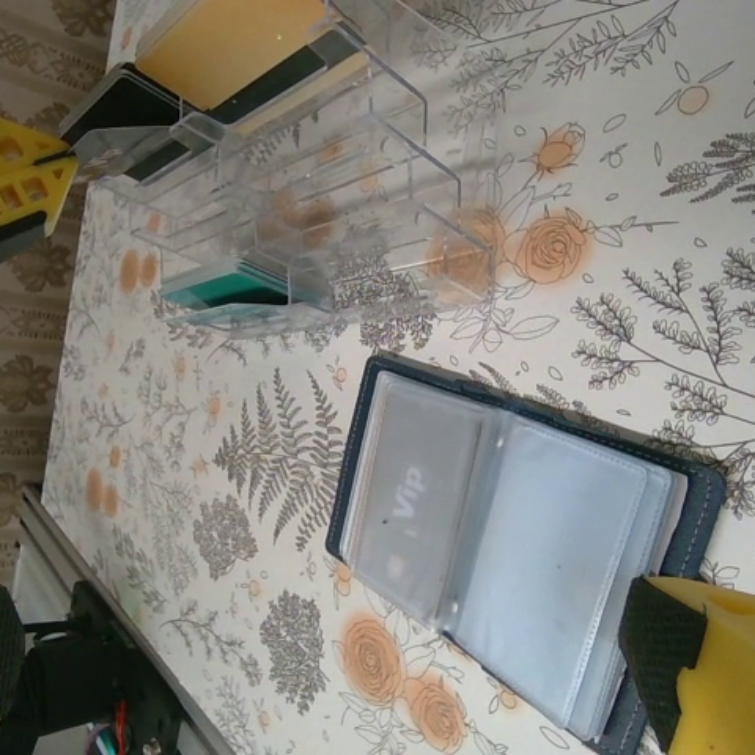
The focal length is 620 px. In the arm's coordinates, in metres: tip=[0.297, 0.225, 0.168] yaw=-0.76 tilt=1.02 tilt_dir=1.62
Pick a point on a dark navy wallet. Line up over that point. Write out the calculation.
Dark navy wallet: pixel (516, 551)
Going straight down, the gripper lands at: (685, 544)
Offset right in the picture ≈ -0.057 m
Offset up in the picture ≈ -0.005 m
Picture right, in the arm's axes = (cos(yaw), sin(yaw)) = (cos(-0.76), sin(-0.76)) = (0.725, -0.689)
Picture up, in the arm's axes = (-sin(yaw), cos(yaw)) = (0.689, 0.725)
Move = offset right · picture right + offset up · picture up = -0.057 · (0.725, -0.689) + (-0.005) · (0.689, 0.725) = (-0.045, 0.036) m
Target = tip + move = (0.297, 0.225) + (-0.045, 0.036) = (0.252, 0.261) m
Length of the move = √((-0.045)² + 0.036²) = 0.058 m
Lined up before the move (within 0.02 m)? 0.058 ≥ 0.02, so no
